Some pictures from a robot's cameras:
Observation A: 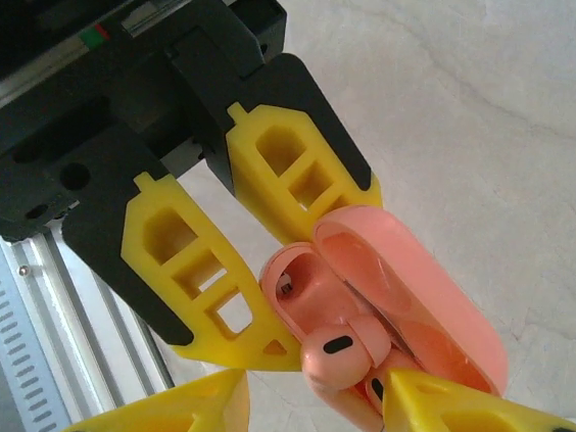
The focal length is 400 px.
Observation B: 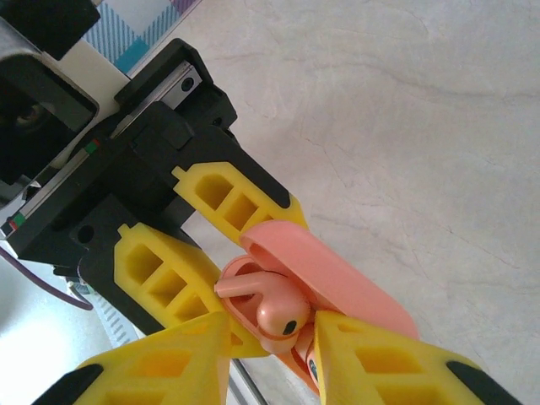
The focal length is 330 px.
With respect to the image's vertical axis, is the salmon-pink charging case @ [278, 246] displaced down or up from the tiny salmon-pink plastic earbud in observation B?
up
